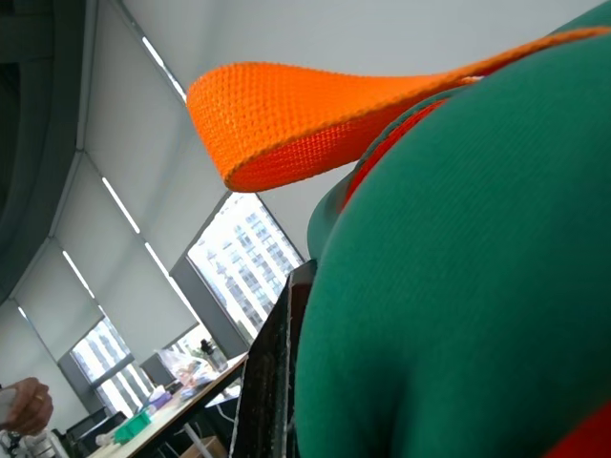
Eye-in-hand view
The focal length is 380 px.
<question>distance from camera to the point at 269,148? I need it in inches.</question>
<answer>Its depth is about 2.6 in.</answer>
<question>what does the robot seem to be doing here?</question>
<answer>maybe handling a soft green fabric item, but it's hard to tell</answer>
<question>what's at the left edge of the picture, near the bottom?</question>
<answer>it's a person's hand.</answer>
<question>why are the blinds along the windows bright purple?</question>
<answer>they aren't purple, they're a pale grey or white.</answer>
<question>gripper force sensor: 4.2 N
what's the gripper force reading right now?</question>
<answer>4.2 N</answer>
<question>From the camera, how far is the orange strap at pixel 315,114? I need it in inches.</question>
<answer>It's 2.6 in away.</answer>
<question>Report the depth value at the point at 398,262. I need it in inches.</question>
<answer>2.2 in from the camera.</answer>
